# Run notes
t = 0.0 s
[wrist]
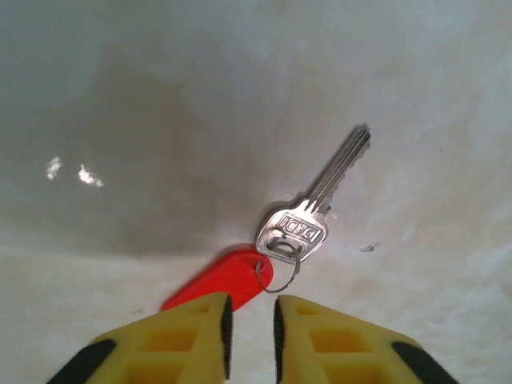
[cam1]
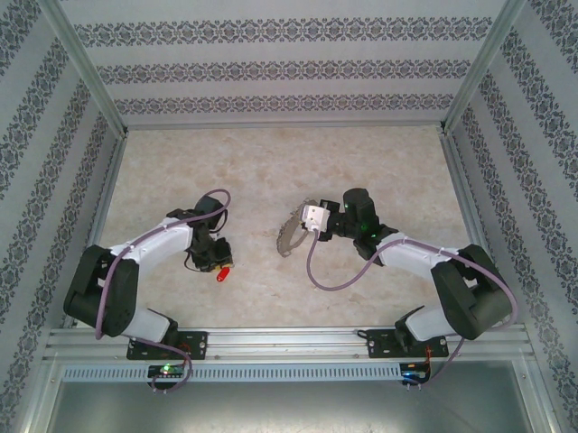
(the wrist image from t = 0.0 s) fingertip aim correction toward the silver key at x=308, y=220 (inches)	right: 0.7 and up: 0.6
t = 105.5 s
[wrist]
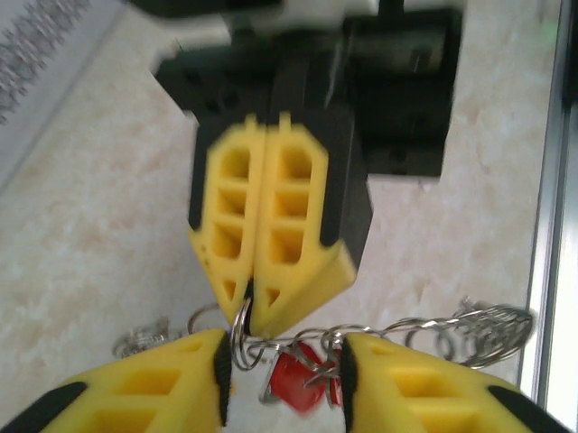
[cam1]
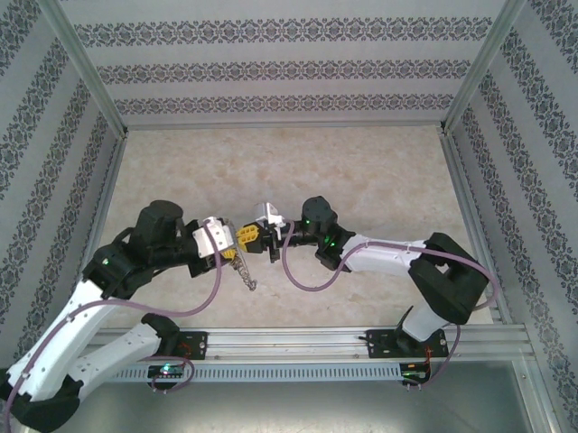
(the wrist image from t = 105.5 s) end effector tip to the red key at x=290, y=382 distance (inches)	1.1
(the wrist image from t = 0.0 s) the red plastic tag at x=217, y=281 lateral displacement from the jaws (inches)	left: 0.5
